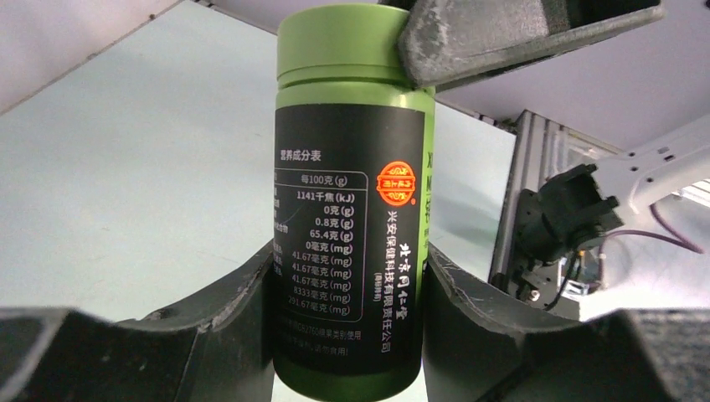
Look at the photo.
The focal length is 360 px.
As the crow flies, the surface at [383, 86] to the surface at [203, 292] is 0.069 m.
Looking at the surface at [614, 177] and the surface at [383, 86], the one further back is the surface at [614, 177].
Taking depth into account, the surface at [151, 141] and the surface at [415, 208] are 0.527 m apart.
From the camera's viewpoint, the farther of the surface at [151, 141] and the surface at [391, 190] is the surface at [151, 141].
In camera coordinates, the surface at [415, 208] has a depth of 0.101 m.
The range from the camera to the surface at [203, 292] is 0.090 m.
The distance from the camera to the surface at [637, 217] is 0.600 m.
